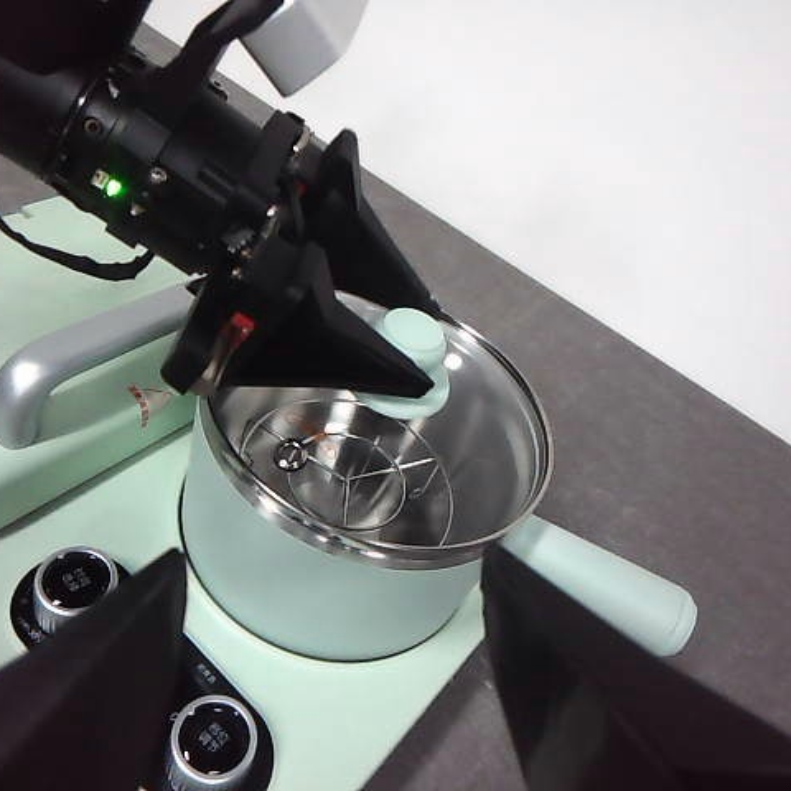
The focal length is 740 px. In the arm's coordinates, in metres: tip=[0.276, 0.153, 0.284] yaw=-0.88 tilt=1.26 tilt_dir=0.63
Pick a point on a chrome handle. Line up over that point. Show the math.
Chrome handle: pixel (73, 350)
Spot straight below the gripper: below the image
Gap right in the image ≈ -0.093 m
Gap up in the image ≈ 0.184 m
Image right, in the arm's axes = (cos(yaw), sin(yaw)) = (cos(-0.88), sin(-0.88)) = (0.637, -0.771)
Image up, in the arm's axes = (-sin(yaw), cos(yaw)) = (0.771, 0.637)
Move = gap right × image right + gap up × image up = -0.093 × (0.637, -0.771) + 0.184 × (0.771, 0.637) = (0.083, 0.189) m
New position = tip + move = (0.276, 0.153) + (0.083, 0.189) = (0.359, 0.342) m
Distance to move = √(0.083² + 0.189²) = 0.206 m
Lined up before moving (within 0.02 m)? 0.206 ≥ 0.02, so no
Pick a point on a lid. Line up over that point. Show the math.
Lid: pixel (412, 493)
Spot straight below the gripper: below the image
Gap right in the image ≈ 0.074 m
Gap up in the image ≈ 0.177 m
Image right, in the arm's axes = (cos(yaw), sin(yaw)) = (cos(-0.88), sin(-0.88)) = (0.637, -0.771)
Image up, in the arm's axes = (-sin(yaw), cos(yaw)) = (0.771, 0.637)
Move = gap right × image right + gap up × image up = 0.074 × (0.637, -0.771) + 0.177 × (0.771, 0.637) = (0.184, 0.056) m
New position = tip + move = (0.276, 0.153) + (0.184, 0.056) = (0.460, 0.209) m
Distance to move = √(0.184² + 0.056²) = 0.192 m
Lined up before moving (within 0.02 m)? 0.192 ≥ 0.02, so no
